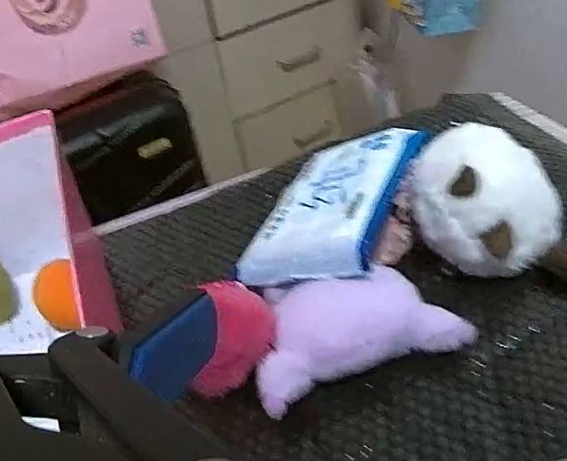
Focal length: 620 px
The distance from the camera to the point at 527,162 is 30.7 centimetres.
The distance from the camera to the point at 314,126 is 139.1 centimetres.
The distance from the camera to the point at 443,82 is 115.0 centimetres.
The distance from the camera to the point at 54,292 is 33.8 centimetres.
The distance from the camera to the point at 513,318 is 31.0 centimetres.
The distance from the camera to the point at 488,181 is 29.8 centimetres.
